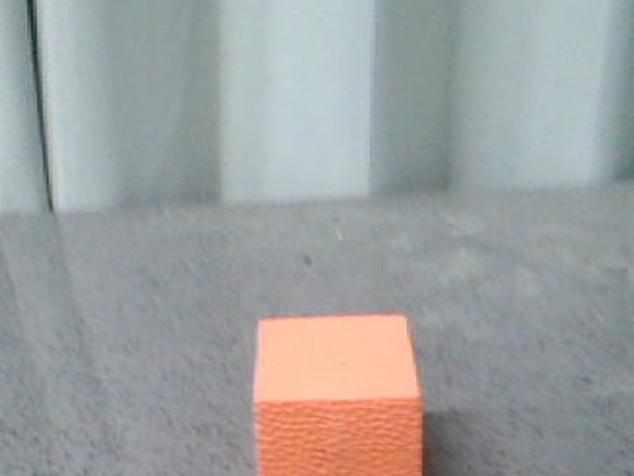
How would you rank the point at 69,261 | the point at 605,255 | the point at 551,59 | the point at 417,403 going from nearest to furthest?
the point at 417,403 < the point at 605,255 < the point at 69,261 < the point at 551,59

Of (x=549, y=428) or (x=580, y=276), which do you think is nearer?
(x=549, y=428)

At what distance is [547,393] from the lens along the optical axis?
1.462 ft

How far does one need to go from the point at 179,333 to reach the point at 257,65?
0.23 m

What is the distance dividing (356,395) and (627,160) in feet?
1.48

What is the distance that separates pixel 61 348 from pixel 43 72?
240mm

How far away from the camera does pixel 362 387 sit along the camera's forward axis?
33.7cm

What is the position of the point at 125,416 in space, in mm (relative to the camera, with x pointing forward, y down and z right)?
(446, 85, -91)

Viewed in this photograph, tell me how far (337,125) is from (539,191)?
155 millimetres

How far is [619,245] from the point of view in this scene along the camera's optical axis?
60.0cm

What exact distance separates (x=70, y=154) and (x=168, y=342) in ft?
0.77

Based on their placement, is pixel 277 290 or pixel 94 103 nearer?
pixel 277 290

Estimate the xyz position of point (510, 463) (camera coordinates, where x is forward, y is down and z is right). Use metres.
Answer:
(0.395, 0.094, 0.081)

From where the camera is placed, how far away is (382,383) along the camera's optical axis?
340 mm

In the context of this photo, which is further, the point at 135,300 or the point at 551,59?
the point at 551,59

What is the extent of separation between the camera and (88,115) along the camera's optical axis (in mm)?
680

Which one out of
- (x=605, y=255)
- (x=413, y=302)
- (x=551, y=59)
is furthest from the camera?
(x=551, y=59)

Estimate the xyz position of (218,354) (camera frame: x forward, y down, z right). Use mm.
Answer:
(499, 62, -52)

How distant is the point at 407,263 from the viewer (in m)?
0.59

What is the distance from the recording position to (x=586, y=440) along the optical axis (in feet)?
1.34

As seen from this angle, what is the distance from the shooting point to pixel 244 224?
68.0 centimetres

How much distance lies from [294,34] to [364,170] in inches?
4.33

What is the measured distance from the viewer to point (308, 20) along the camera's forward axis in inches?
26.04
